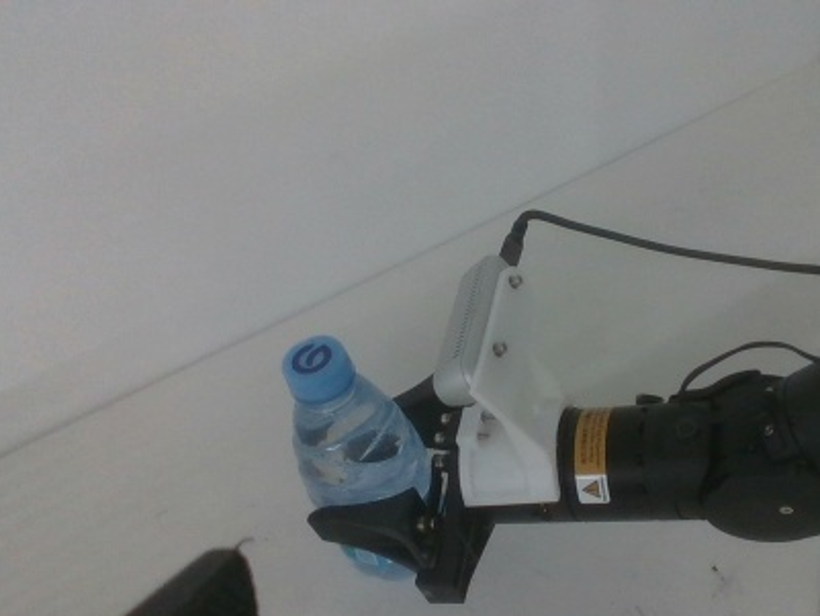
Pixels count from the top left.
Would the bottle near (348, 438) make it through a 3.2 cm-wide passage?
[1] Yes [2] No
2
